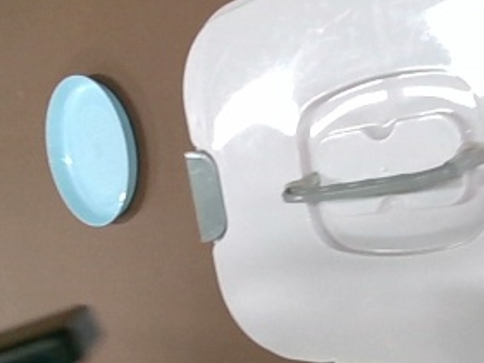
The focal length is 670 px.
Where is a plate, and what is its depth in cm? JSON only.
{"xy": [88, 128], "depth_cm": 82.0}
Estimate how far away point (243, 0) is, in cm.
41.2
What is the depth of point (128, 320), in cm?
87.2
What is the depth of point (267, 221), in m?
0.43
